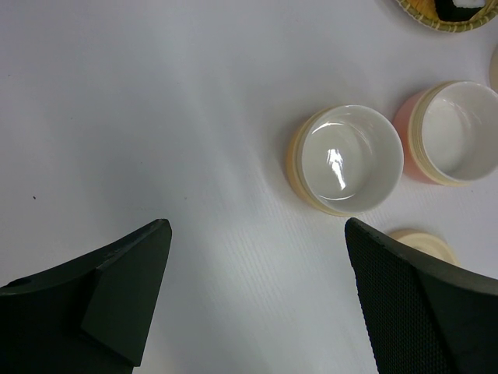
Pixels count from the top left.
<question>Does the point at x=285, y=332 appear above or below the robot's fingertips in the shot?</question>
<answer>The point at x=285, y=332 appears below the robot's fingertips in the shot.</answer>
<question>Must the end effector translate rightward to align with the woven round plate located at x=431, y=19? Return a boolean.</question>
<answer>True</answer>
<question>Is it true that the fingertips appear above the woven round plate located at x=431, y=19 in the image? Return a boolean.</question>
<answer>False.</answer>
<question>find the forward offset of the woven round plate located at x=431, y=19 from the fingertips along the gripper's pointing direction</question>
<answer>11 in in the pointing direction.</answer>
